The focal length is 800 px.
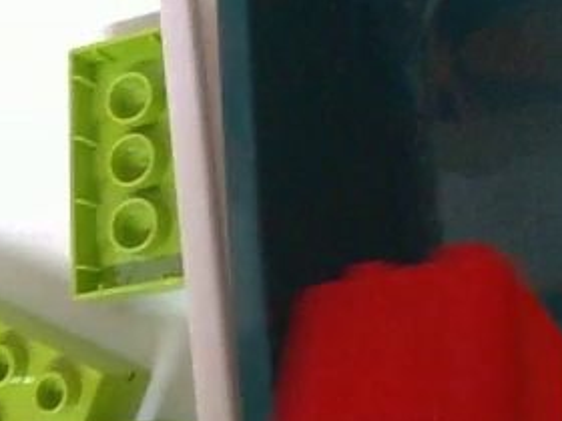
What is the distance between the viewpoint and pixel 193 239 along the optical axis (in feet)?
0.406

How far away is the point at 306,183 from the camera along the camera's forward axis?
0.134m

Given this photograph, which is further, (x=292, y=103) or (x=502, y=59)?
(x=502, y=59)

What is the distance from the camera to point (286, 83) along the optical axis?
13.4 cm

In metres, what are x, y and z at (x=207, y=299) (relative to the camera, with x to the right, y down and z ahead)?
(-0.011, 0.013, 0.121)

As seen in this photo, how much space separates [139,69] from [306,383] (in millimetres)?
119

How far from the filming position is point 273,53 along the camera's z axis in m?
0.132

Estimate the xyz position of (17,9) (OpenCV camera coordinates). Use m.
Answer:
(-0.066, -0.051, 0.210)

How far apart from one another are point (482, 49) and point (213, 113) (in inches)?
2.88

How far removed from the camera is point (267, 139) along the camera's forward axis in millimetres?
125

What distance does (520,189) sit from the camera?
0.164 metres

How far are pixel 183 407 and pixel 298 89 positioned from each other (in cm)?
8.8

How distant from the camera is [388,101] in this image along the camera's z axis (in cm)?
16.9

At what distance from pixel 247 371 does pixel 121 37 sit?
0.365ft

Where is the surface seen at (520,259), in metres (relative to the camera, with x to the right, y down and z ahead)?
(0.050, 0.010, 0.161)

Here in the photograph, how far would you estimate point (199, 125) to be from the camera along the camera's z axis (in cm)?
12.7

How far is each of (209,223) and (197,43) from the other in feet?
0.101

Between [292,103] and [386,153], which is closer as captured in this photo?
[292,103]

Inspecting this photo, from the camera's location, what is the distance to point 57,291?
0.210 m

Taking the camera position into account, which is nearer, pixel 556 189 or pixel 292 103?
pixel 292 103
